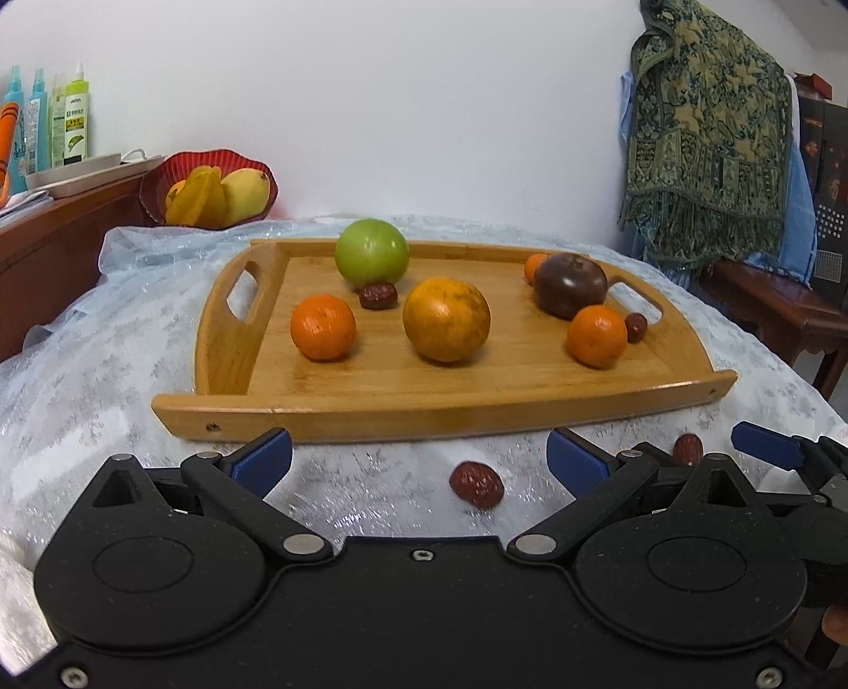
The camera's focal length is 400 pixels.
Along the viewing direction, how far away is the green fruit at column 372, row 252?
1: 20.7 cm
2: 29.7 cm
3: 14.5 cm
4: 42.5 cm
2
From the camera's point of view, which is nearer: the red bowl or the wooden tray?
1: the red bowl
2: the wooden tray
2
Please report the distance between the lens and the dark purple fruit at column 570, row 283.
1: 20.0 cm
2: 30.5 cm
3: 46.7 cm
2
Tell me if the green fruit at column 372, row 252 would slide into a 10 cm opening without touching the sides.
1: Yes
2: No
1
